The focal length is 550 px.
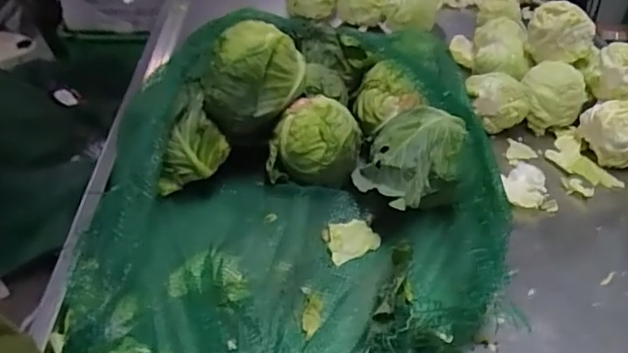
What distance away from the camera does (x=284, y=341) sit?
677 mm

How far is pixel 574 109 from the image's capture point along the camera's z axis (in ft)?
3.144

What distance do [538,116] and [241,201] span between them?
0.559m

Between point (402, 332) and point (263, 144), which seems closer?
point (402, 332)

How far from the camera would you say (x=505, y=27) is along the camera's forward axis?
3.683ft

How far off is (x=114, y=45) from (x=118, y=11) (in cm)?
14.0

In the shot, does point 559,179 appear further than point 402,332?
Yes

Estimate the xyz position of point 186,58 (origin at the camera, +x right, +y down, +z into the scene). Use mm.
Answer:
(-182, -176, 863)

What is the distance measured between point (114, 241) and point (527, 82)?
0.723 m

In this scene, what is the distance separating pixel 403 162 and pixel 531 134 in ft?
1.304

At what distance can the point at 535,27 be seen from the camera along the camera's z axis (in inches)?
38.78

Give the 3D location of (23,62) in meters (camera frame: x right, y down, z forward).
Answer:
(-1.082, -0.438, 2.343)

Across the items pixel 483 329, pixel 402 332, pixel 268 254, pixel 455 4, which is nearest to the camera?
pixel 402 332

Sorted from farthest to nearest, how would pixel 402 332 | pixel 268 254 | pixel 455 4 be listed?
pixel 455 4, pixel 268 254, pixel 402 332

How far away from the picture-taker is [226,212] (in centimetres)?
84.5

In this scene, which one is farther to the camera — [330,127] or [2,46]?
[2,46]

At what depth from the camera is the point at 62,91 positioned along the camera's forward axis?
2.227m

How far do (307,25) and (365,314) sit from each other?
0.561 meters

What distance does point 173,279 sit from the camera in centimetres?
73.2

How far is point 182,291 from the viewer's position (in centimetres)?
72.9

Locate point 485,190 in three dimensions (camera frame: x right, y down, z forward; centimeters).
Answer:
(24.5, 2.0, 76.1)

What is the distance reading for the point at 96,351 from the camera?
2.090ft

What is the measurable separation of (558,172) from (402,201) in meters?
0.351
